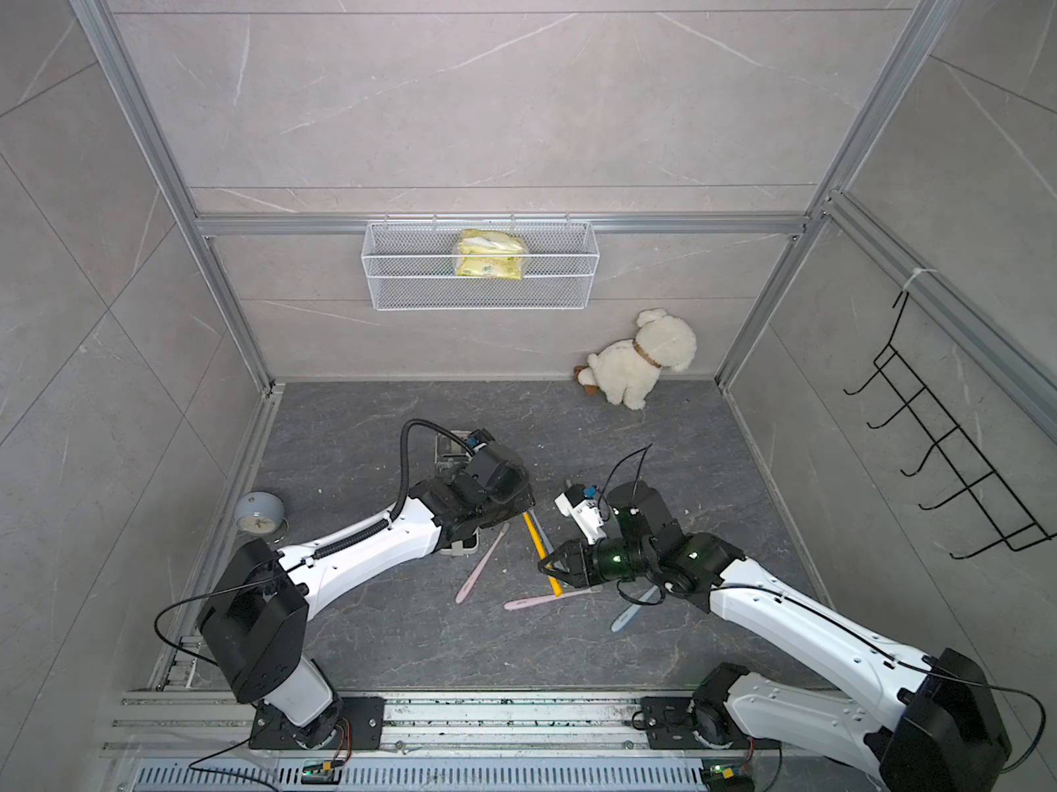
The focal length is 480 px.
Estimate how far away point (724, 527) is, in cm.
97.8
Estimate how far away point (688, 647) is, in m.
0.827
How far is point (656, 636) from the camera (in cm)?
84.2
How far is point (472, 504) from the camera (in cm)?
63.0
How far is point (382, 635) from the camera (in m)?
0.840
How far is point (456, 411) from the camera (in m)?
1.164
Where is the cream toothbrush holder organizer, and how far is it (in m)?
(456, 453), 1.080 m
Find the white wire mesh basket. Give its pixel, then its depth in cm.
(560, 268), 90.7 cm
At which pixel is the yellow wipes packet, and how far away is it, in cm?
(494, 253), 89.2 cm
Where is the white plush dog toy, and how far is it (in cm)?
(625, 371), 111.5 cm
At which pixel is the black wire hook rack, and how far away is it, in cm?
(984, 491), 65.3 cm
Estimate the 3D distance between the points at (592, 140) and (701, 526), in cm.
75.9
